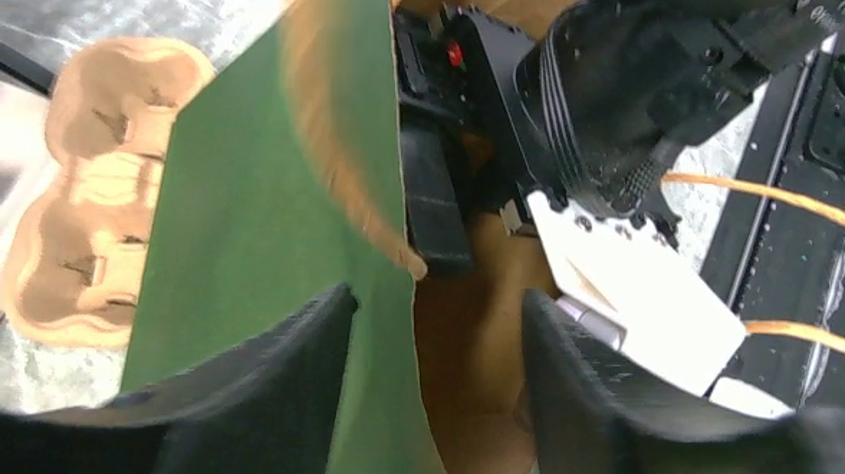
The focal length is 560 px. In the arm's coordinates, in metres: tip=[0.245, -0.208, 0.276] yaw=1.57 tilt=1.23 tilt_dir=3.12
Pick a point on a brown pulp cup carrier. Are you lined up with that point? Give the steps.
Brown pulp cup carrier: pixel (72, 276)
Where the gripper would land if it went straight down: (425, 386)
Offset right in the picture: about -0.228 m
Offset up in the picture: about 0.059 m
Picture right, in the arm's axes = (cos(yaw), sin(yaw)) = (cos(1.57), sin(1.57)) = (0.001, 1.000)
Picture up, in the arm's axes = (-sin(yaw), cos(yaw)) = (-1.000, 0.001)
Move = offset right * picture right + offset up * picture up = -0.228 * (0.001, 1.000) + 0.059 * (-1.000, 0.001) = (-0.059, -0.228) m
Target = tip + move = (0.245, -0.208) + (-0.059, -0.228) = (0.186, -0.436) m
Length of the move = sqrt((-0.059)^2 + (-0.228)^2) = 0.236 m
Lined up (within 0.02 m)? 0.236 >= 0.02, so no
